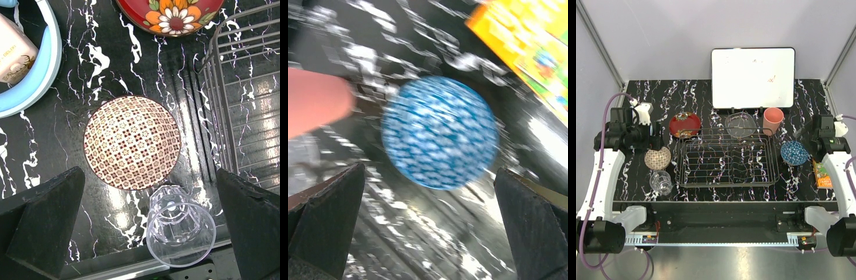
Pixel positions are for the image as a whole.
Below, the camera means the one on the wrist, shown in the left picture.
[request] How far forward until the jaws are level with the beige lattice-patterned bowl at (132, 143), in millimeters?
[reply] 78 mm
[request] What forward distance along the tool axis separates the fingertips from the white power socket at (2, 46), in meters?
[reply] 0.155 m
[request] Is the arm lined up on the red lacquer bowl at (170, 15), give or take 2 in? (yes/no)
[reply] yes
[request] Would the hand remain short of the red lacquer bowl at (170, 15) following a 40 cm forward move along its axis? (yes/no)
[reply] no
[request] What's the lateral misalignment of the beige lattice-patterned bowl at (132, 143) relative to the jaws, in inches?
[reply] left 0.9 in
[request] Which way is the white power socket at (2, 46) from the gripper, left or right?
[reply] left
